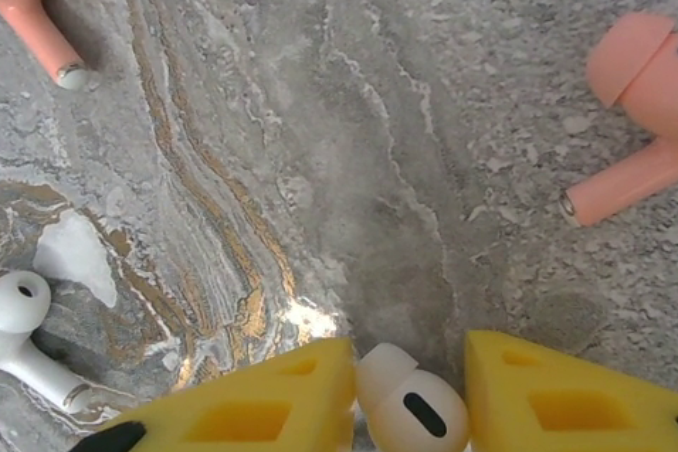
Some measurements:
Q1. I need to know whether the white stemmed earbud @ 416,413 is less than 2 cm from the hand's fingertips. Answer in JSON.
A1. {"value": true}

